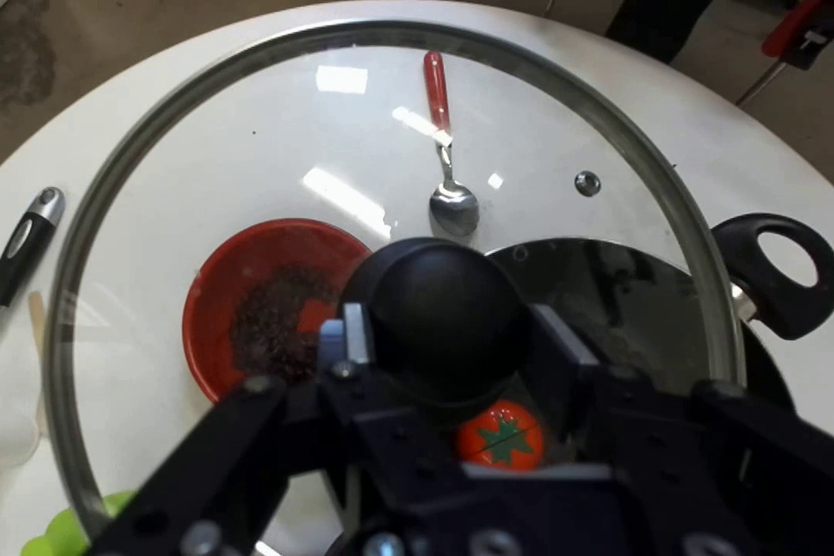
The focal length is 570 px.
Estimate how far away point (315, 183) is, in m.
0.227
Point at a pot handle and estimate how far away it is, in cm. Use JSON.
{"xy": [794, 306], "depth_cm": 35.8}
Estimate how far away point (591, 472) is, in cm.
10.0
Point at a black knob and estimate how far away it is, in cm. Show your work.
Location: (448, 313)
Endpoints: (399, 241), (488, 405)
Apparent size = √((488 − 399)² + (405 − 241)²) = 187 px
True size ≈ 5.6 cm
Depth = focal length × true size / apparent size = 570 × 5.6 / 187 = 17.1 cm
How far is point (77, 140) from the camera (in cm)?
55.9
